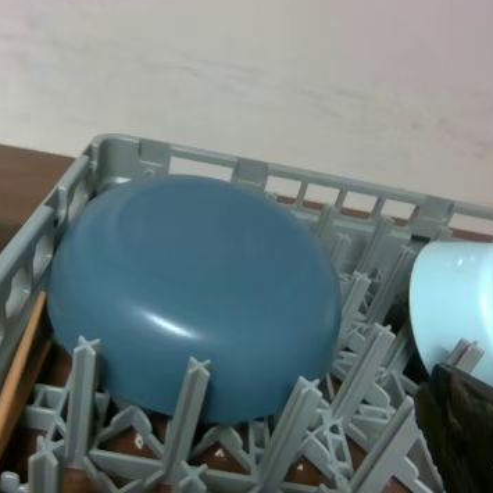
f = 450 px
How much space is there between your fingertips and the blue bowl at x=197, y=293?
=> 15.1 centimeters
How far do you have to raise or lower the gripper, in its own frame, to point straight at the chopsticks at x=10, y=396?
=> 9.5 centimeters down
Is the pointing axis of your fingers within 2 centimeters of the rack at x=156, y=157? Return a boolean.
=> False
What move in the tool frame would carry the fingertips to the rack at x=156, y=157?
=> 3.8 centimeters left, 3.5 centimeters down and 35.1 centimeters forward
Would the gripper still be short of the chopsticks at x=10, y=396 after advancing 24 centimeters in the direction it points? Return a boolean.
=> False
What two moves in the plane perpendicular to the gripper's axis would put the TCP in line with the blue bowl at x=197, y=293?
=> 0.2 centimeters right and 5.7 centimeters down
